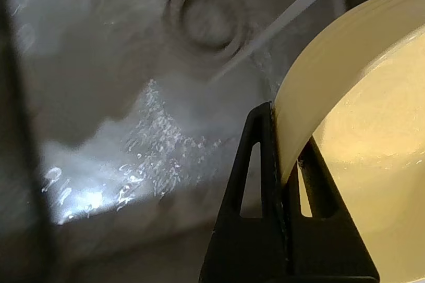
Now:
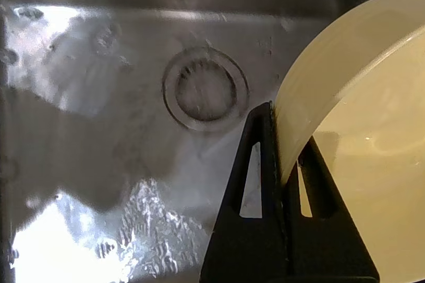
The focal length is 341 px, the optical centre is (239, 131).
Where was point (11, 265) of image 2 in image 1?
[50, 185]
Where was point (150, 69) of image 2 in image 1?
[151, 0]
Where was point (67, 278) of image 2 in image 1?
[99, 194]
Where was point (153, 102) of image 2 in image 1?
[157, 33]
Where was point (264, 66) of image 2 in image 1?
out of view
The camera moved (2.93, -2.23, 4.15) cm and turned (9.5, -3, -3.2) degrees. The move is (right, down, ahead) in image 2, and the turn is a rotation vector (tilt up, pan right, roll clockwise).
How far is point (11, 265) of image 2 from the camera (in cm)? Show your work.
Match in image 1: (50, 185)
Lens distortion: small
Without the rotation = (50, 185) rotated by (-9.5, 3, 3.2) degrees = (62, 232)
Shift in x = 62 − 11 = 51 px
Pixels from centre = 62 − 239 = -177 px
Depth = (focal length × move right − pixels from centre × move ahead) / shift = (341 × 2.93 − (-177) × 4.15) / 51 = (999.13 − (-734.55)) / 51 = 1733.68 / 51 = 34.0 cm
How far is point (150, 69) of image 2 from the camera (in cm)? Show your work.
Match in image 1: (151, 0)
Lens distortion: small
Without the rotation = (151, 0) rotated by (-9.5, 3, 3.2) degrees = (179, 59)
Shift in x = 179 − 150 = 29 px
Pixels from centre = 179 − 239 = -60 px
Depth = (focal length × move right − pixels from centre × move ahead) / shift = (341 × 2.93 − (-60) × 4.15) / 29 = (999.13 − (-249)) / 29 = 1248.13 / 29 = 43.0 cm
